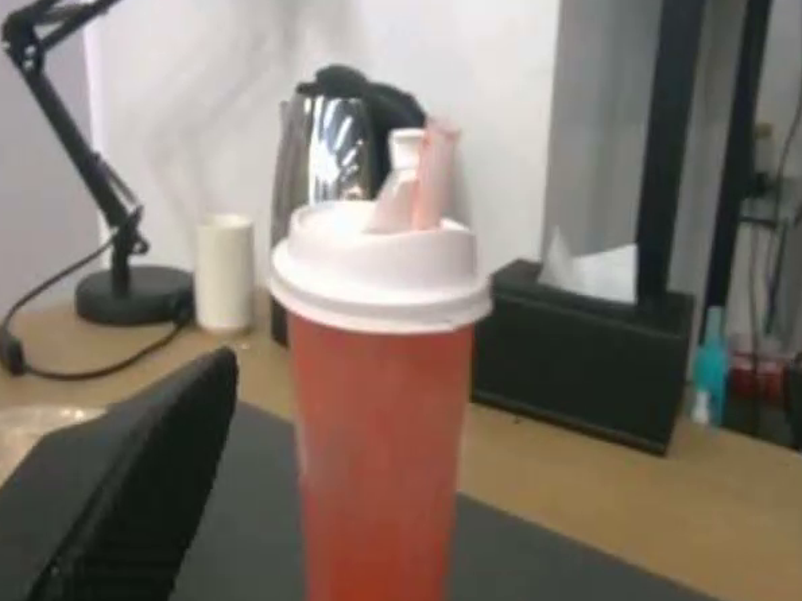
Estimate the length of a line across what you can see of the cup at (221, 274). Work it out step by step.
Actual span ≈ 6.6 cm
Endpoints: (194, 274), (252, 274)
Span in the image = 252 − 194 = 58 px
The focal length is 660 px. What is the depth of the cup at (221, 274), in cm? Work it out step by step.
Depth = focal length × actual span ÷ span in the image = 660 × 6.6 ÷ 58 = 75.1 cm
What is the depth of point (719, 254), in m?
1.235
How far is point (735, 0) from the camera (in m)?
1.143
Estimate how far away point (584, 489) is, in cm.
54.6
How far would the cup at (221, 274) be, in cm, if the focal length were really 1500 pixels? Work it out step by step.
Depth = focal length × actual span ÷ span in the image = 1500 × 6.6 ÷ 58 = 170.7 cm
